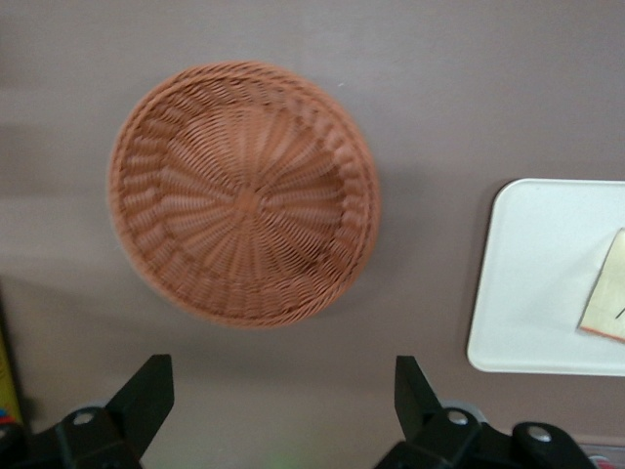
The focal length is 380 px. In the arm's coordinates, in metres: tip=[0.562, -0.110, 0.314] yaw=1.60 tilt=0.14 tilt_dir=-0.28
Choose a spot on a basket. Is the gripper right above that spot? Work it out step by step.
Basket: at (244, 190)
Going straight down, the gripper lands at: (314, 209)
Gap right in the picture ≈ -0.080 m
Gap up in the picture ≈ 0.023 m
Picture right, in the arm's axes = (cos(yaw), sin(yaw)) = (cos(1.60), sin(1.60)) = (-0.029, 1.000)
Picture up, in the arm's axes = (-sin(yaw), cos(yaw)) = (-1.000, -0.029)
Move = gap right × picture right + gap up × picture up = -0.080 × (-0.029, 1.000) + 0.023 × (-1.000, -0.029) = (-0.021, -0.081) m
Target = tip + move = (0.562, -0.110) + (-0.021, -0.081) = (0.541, -0.191) m
Distance to move = √((-0.021)² + (-0.081)²) = 0.084 m
Lined up (within 0.02 m)? 0.084 ≥ 0.02, so no
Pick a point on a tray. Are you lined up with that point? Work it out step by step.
Tray: at (537, 284)
Going straight down, the gripper lands at: (314, 209)
Gap right in the picture ≈ 0.285 m
Gap up in the picture ≈ -0.103 m
Picture right, in the arm's axes = (cos(yaw), sin(yaw)) = (cos(1.60), sin(1.60)) = (-0.029, 1.000)
Picture up, in the arm's axes = (-sin(yaw), cos(yaw)) = (-1.000, -0.029)
Move = gap right × picture right + gap up × picture up = 0.285 × (-0.029, 1.000) + (-0.103) × (-1.000, -0.029) = (0.095, 0.288) m
Target = tip + move = (0.562, -0.110) + (0.095, 0.288) = (0.657, 0.178) m
Distance to move = √(0.095² + 0.288²) = 0.303 m
Lined up (within 0.02 m)? 0.303 ≥ 0.02, so no
